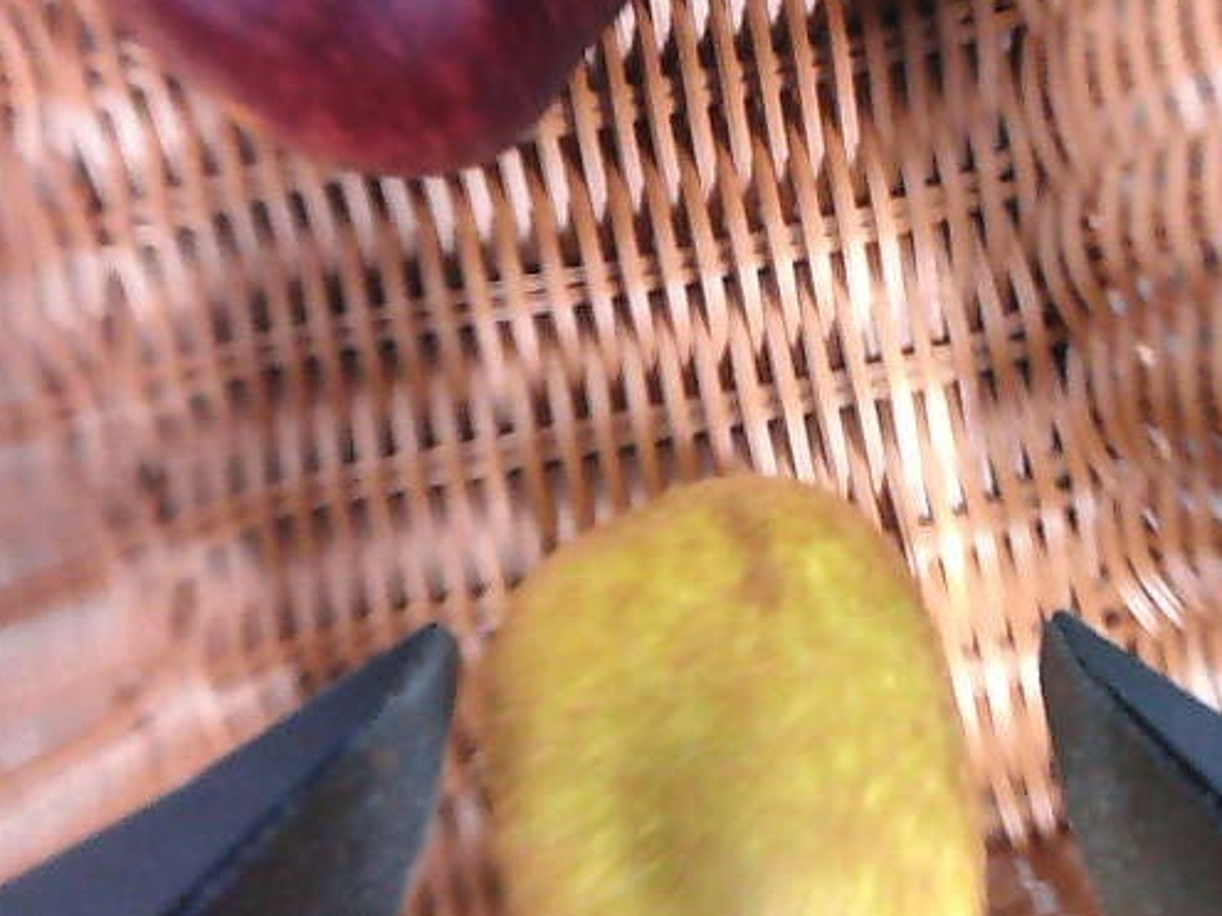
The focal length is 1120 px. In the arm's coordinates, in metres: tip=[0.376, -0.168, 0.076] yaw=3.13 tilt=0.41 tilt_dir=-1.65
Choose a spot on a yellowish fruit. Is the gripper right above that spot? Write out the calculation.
Yellowish fruit: pixel (727, 741)
Spot straight below the gripper: (760, 650)
Error right in the picture ≈ -0.004 m
Error up in the picture ≈ -0.007 m
Picture right, in the arm's axes = (cos(yaw), sin(yaw)) = (cos(3.13), sin(3.13)) = (-1.000, 0.012)
Picture up, in the arm's axes = (-sin(yaw), cos(yaw)) = (-0.012, -1.000)
Move = error right × picture right + error up × picture up = -0.004 × (-1.000, 0.012) + (-0.007) × (-0.012, -1.000) = (0.004, 0.007) m
Goal = tip + move = (0.376, -0.168) + (0.004, 0.007) = (0.380, -0.161) m
Length of the move = √(0.004² + 0.007²) = 0.008 m
Lined up (within 0.02 m)? 0.008 < 0.02, so yes
